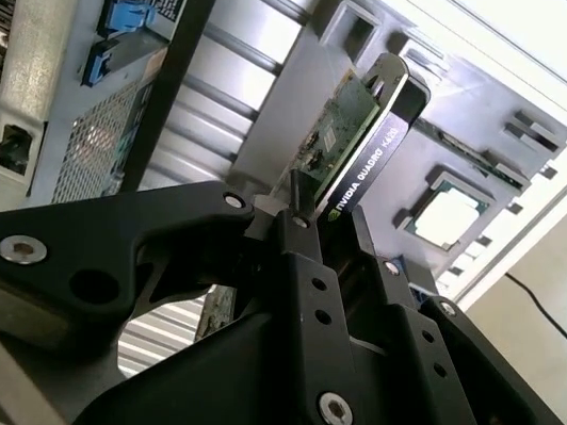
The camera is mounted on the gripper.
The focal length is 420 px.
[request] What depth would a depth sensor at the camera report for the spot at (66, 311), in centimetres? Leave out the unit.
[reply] 6.3
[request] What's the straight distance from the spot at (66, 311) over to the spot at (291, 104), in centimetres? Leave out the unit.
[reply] 27.3
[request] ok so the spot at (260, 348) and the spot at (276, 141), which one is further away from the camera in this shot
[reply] spot at (276, 141)
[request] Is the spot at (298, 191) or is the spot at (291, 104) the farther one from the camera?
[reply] spot at (291, 104)
